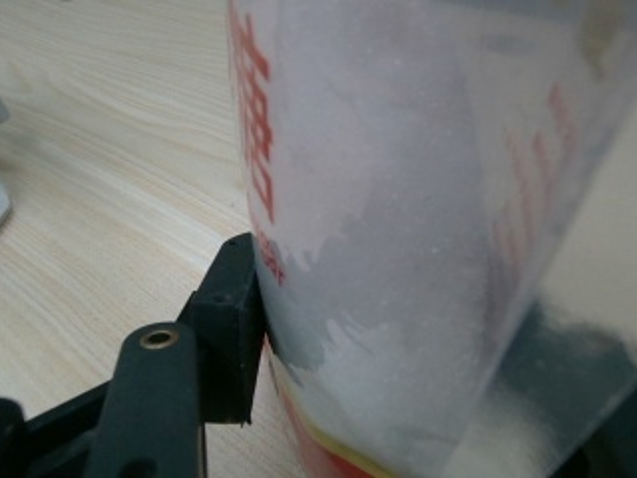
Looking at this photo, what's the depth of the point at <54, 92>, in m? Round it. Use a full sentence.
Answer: The distance from the camera to the point at <54, 92> is 0.30 m.
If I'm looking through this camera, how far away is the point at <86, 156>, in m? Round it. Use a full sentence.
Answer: The camera sees the point at <86, 156> at a depth of 0.24 m.
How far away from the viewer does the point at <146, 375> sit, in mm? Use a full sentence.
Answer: Looking through the camera, the point at <146, 375> is about 62 mm away.
